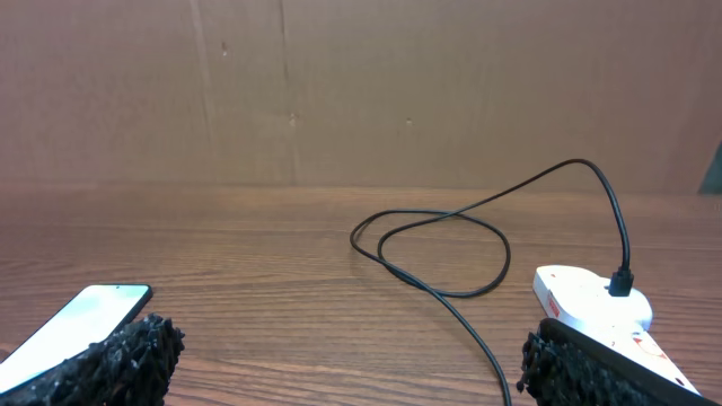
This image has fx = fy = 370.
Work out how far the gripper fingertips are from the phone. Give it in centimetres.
About 37.1 cm.
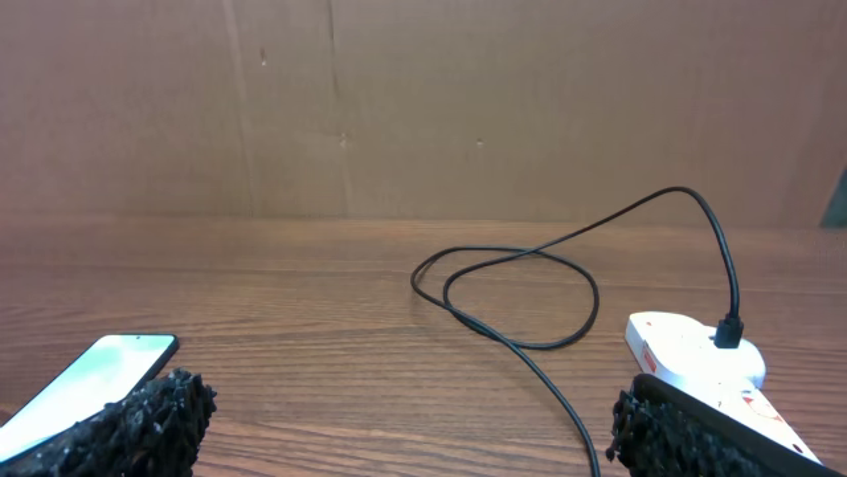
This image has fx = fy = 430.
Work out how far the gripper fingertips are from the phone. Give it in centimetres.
About 37.5 cm.
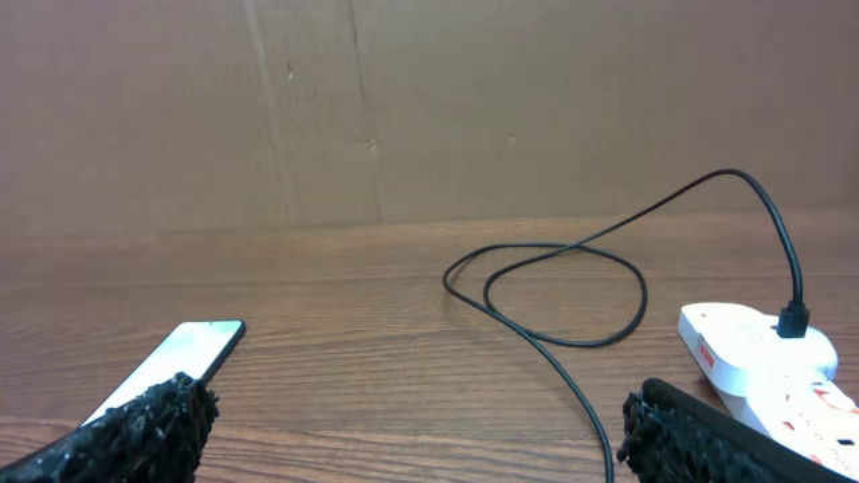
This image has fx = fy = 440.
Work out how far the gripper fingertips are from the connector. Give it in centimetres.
About 28.3 cm.
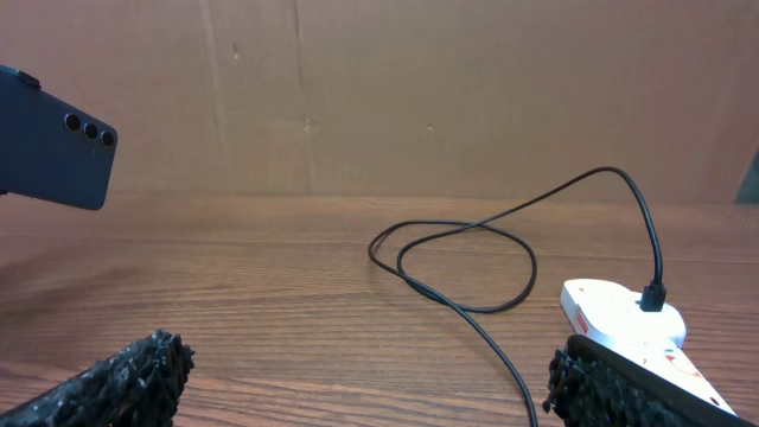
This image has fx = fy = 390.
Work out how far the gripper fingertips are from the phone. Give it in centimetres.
About 31.4 cm.
